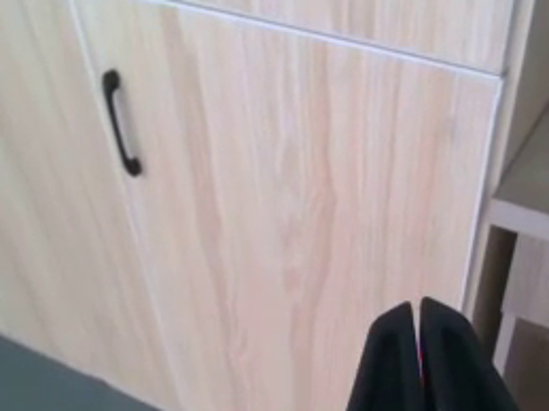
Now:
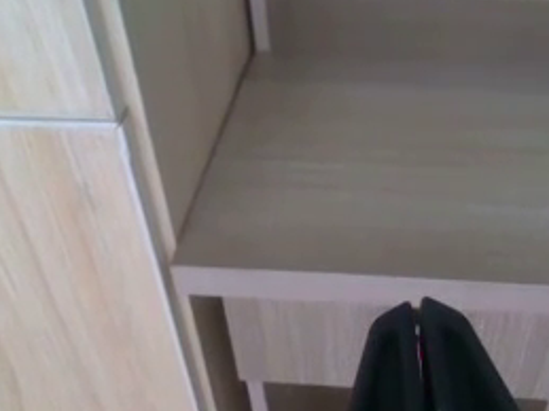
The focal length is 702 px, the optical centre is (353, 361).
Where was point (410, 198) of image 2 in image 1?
out of view
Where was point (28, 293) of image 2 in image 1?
[373, 194]
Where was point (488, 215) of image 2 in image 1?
out of view
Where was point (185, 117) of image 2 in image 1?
[534, 87]
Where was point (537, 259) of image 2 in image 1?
out of view
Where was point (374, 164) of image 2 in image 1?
out of view
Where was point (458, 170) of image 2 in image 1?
out of view
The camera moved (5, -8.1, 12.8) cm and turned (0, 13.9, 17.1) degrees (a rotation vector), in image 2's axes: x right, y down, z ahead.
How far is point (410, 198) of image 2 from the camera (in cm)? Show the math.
In image 1: out of view, so can't triangulate
Estimated depth ≈ 51.8 cm
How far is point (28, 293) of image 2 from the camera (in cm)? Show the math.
In image 1: (373, 194)
Lens distortion: small
With the camera's turn undone = (373, 194) rotated by (0, -13.9, -17.1) degrees = (151, 216)
Parallax in x = 151 − 28 = 123 px
Pixels from centre = 151 − 353 = -202 px
Depth = (focal length × move right − pixels from centre × move ahead) ÷ parallax = (702 × 5 − (-202) × 12.8) ÷ 123 = (3510 − (-2585.6)) ÷ 123 = 6095.6 ÷ 123 = 49.6 cm
